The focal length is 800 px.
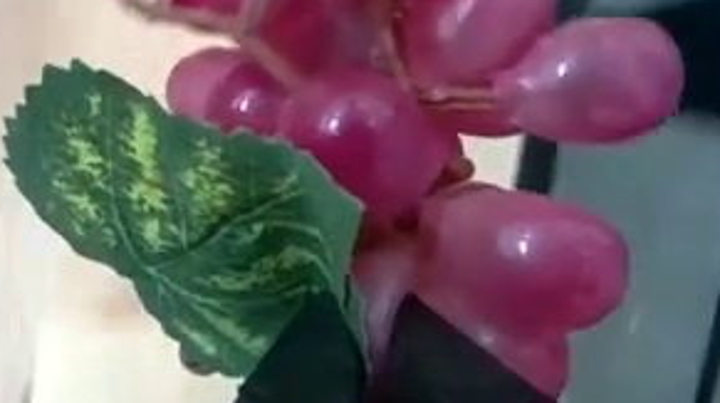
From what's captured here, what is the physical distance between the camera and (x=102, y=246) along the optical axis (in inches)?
4.37

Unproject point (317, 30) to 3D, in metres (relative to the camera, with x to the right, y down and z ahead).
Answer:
(-0.007, -0.026, 0.120)

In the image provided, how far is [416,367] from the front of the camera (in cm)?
8.2

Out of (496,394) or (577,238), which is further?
(577,238)

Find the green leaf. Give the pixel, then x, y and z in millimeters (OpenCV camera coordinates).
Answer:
(189, 211), at (-23, 1, 105)

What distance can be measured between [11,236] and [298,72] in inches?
6.47

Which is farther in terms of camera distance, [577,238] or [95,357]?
[95,357]

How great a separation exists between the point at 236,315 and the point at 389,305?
0.80 inches

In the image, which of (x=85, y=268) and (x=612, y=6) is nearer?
(x=85, y=268)

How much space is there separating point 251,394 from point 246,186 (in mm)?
35

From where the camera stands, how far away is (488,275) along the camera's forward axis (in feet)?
0.360

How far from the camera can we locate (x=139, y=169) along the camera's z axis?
0.107 m

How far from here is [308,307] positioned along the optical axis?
0.320 feet

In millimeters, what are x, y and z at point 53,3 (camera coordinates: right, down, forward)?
(-94, -60, 237)

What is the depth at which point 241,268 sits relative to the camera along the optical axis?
10.3 cm

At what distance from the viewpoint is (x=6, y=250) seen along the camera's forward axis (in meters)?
0.246

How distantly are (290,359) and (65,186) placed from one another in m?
0.050

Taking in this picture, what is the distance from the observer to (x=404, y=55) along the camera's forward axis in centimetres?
12.2
